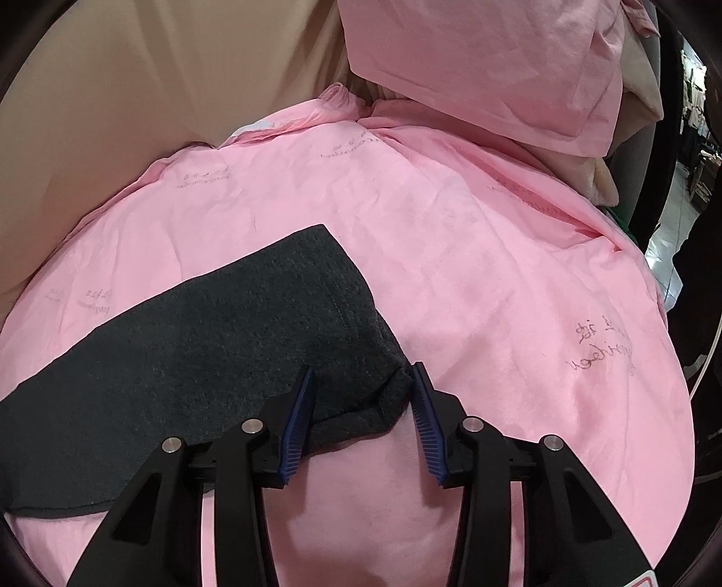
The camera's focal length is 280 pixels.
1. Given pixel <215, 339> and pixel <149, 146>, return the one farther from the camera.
Pixel <149, 146>
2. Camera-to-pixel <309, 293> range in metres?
0.14 m
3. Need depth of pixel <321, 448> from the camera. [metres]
0.10 m
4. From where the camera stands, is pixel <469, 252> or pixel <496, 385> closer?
Pixel <496, 385>
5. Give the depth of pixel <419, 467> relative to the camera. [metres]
0.09 m
